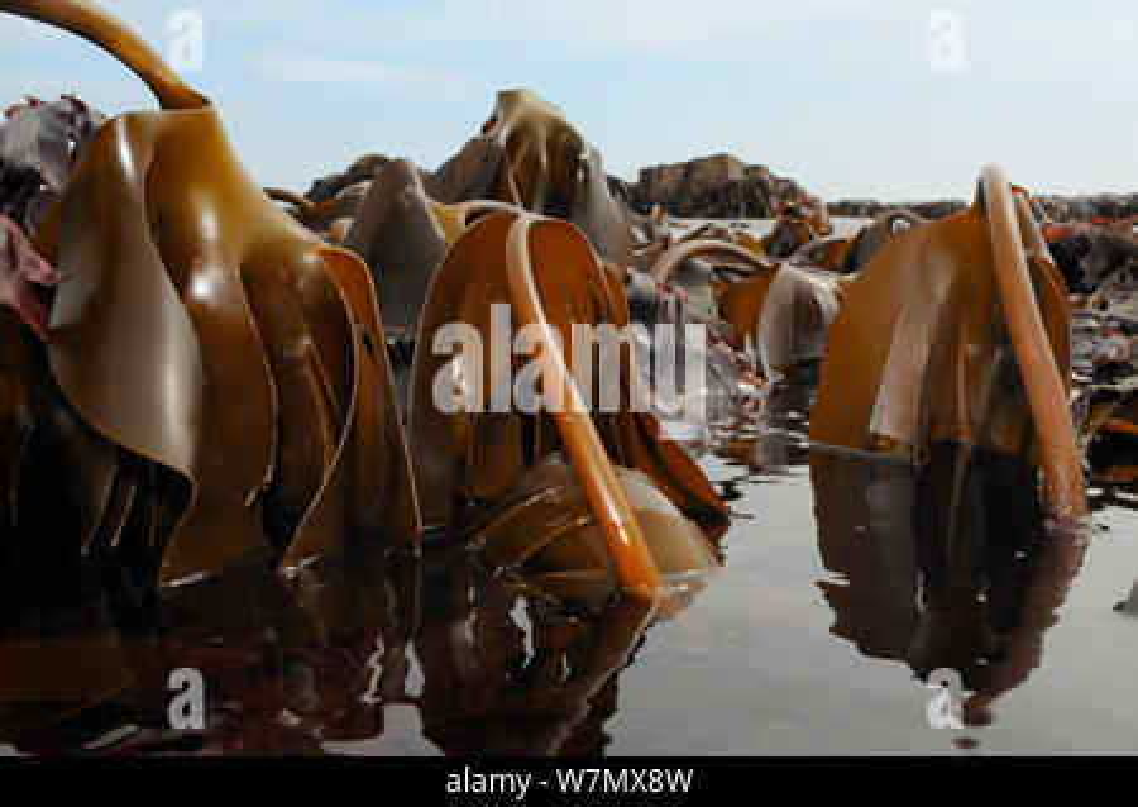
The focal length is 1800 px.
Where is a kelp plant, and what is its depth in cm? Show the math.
Pixel: (557, 441)
Edges: (461, 239), (628, 588)
Span in pixels = √((628 - 461)² + (588 - 239)²) = 387 px
Actual span ≈ 49.0 cm
Depth = focal length × actual span / span in pixels = 1800 × 49.0 / 387 = 227.9 cm
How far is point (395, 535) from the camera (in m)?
2.150
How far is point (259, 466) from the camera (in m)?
2.124
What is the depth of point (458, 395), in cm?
228.2
